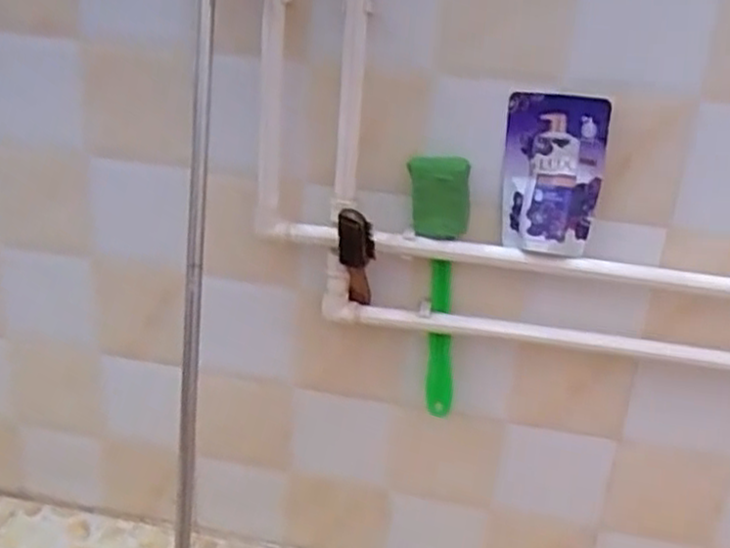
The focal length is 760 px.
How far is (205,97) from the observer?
88.6 centimetres

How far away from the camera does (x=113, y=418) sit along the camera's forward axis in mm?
1097

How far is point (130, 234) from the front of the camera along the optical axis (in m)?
1.008

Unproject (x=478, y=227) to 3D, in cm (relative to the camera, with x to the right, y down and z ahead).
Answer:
(13.4, -5.5, 89.7)

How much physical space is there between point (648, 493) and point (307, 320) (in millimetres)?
516

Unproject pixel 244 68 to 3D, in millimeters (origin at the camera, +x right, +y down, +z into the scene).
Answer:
(-138, -234, 865)

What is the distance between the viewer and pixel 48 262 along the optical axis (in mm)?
1036

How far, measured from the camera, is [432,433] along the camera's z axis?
102.7 centimetres

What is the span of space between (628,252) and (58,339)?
775 millimetres

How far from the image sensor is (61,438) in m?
1.101

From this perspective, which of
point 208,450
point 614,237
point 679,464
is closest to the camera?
point 614,237

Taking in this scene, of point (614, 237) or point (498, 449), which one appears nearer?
point (614, 237)

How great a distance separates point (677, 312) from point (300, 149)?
485 millimetres

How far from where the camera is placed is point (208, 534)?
1.142 m

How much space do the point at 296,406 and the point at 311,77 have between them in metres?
0.452

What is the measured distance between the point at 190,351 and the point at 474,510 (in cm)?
46.7

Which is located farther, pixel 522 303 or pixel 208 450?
pixel 208 450

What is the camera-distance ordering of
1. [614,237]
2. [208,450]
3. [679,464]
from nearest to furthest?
[614,237], [679,464], [208,450]

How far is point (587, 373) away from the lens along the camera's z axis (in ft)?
3.105

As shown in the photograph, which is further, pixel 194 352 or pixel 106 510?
pixel 106 510

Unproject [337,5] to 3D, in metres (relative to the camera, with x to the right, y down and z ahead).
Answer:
(-0.030, -0.293, 0.826)

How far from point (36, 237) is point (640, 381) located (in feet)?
2.659

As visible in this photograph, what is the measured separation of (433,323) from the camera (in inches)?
36.97
